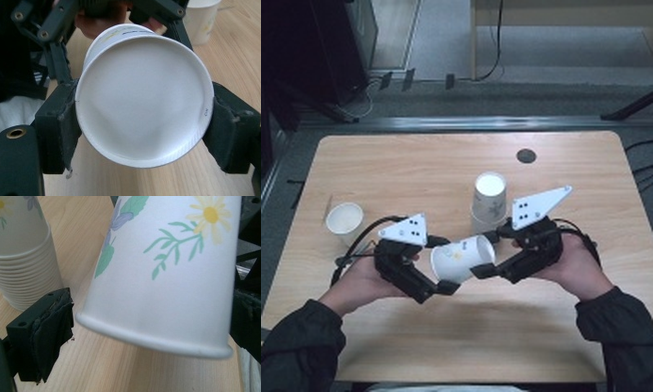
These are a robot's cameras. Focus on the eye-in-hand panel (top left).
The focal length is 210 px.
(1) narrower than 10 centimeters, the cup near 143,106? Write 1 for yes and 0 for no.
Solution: 1
